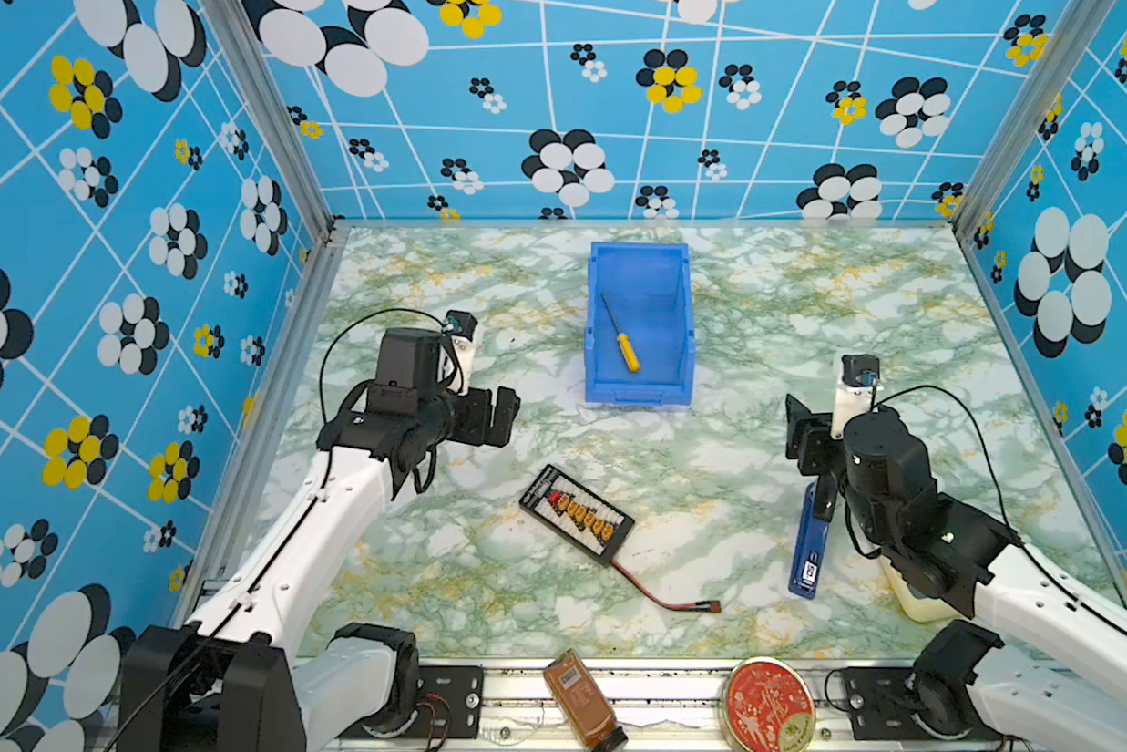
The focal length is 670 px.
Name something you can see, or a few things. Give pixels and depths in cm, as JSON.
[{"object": "yellow handled screwdriver", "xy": [627, 350], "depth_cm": 103.9}, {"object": "blue plastic bin", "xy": [642, 351], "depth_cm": 106.9}, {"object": "brown rectangular box", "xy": [577, 694], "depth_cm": 71.8}]
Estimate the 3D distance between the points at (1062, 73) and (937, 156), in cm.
21.0
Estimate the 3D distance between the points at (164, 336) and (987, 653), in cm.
98.4
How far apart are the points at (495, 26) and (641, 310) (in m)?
0.491
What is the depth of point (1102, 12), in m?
0.914
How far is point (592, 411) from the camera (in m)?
0.988
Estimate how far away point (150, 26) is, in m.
0.809
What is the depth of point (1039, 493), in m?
0.905
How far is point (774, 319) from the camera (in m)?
1.092
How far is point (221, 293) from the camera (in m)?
0.970
